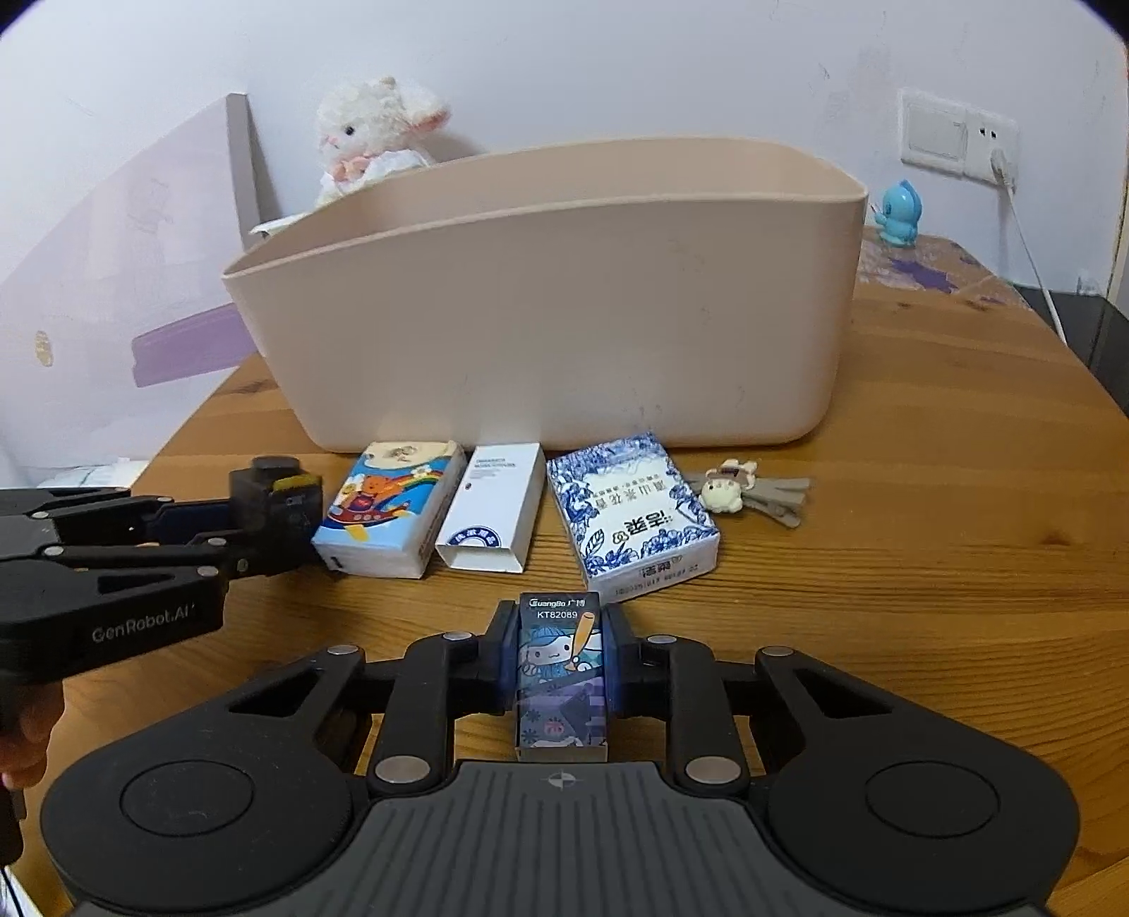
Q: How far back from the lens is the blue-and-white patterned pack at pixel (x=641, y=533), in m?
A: about 0.180 m
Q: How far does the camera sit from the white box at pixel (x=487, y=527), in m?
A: about 0.204 m
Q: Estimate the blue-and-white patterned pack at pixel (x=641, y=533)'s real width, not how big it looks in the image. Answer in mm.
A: about 47 mm
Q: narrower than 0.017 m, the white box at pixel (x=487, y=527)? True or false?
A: false
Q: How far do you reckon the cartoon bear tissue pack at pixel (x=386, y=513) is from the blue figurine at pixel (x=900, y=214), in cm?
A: about 55.4 cm
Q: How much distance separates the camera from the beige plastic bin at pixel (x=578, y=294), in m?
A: about 0.175 m
